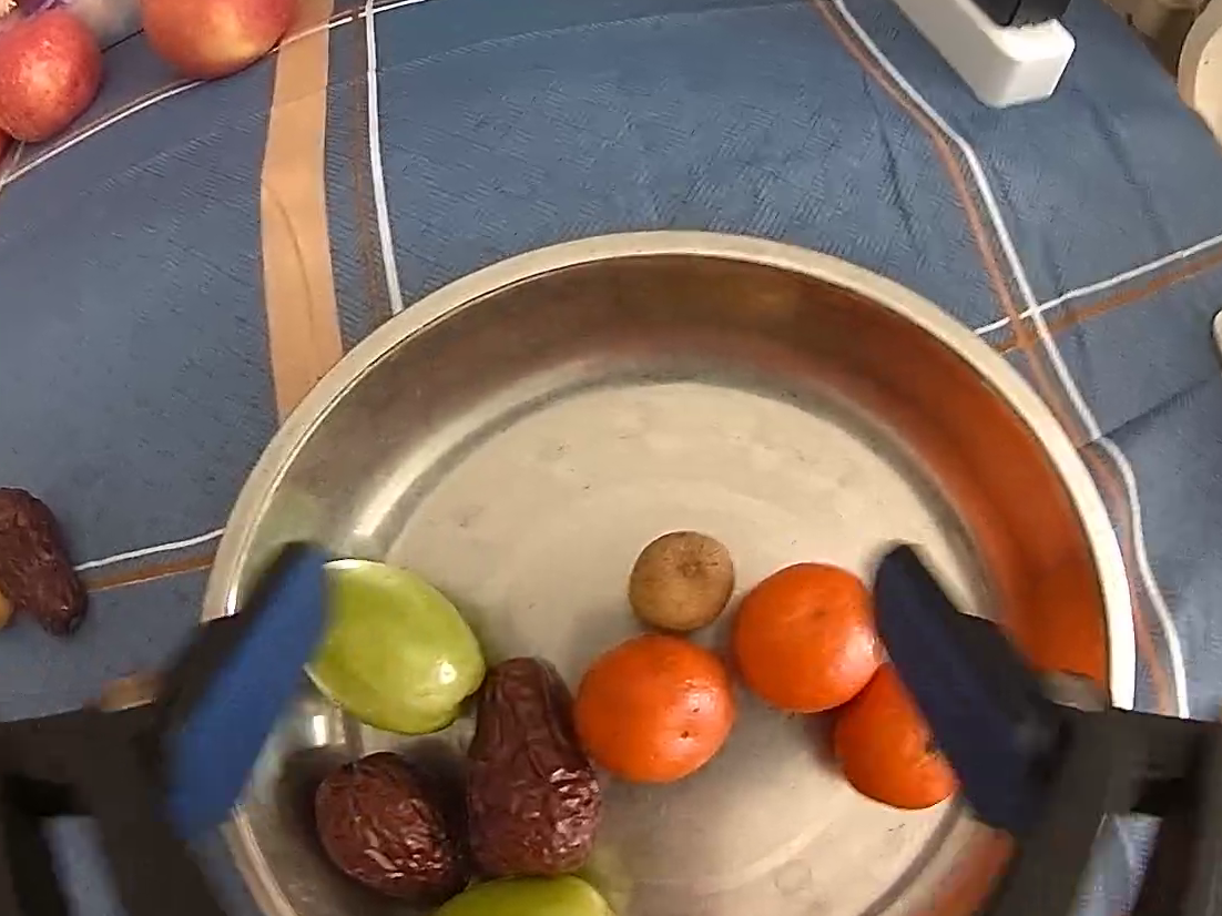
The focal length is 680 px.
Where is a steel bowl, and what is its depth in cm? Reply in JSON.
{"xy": [570, 405], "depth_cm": 18.9}
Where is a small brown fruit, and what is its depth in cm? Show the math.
Location: (681, 586)
Endpoints: (632, 570), (731, 592)
Size in pixels = √((731 − 632)² + (592 − 570)²) = 101 px
Real size ≈ 2.4 cm
Distance = focal length × real size / size in pixels = 680 × 2.4 / 101 = 16.2 cm
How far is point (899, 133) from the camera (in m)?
0.214
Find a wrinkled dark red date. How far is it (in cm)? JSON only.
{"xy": [532, 781], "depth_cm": 12.7}
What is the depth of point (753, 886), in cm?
13.4
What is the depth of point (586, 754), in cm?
13.8
